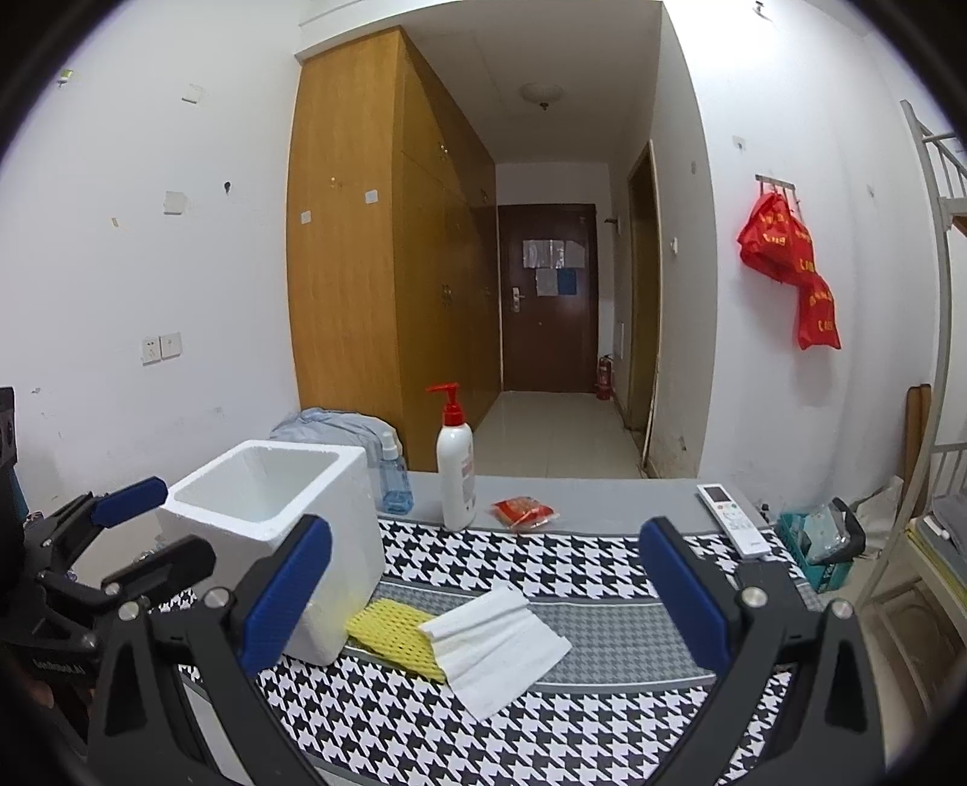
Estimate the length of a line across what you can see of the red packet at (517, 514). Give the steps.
Actual size ≈ 7.8 cm
Edge pixels: (497, 519), (550, 507)
Size in pixels = √((550 − 497)² + (519 − 507)²) = 54 px
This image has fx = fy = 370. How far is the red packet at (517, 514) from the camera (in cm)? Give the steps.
Depth = focal length × actual size ÷ size in pixels = 370 × 7.8 ÷ 54 = 53.4 cm
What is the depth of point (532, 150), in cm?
302.0
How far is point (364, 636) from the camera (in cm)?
29.4
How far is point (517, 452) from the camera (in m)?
2.573
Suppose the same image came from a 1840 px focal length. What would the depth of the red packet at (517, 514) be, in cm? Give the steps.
Depth = focal length × actual size ÷ size in pixels = 1840 × 7.8 ÷ 54 = 265.8 cm
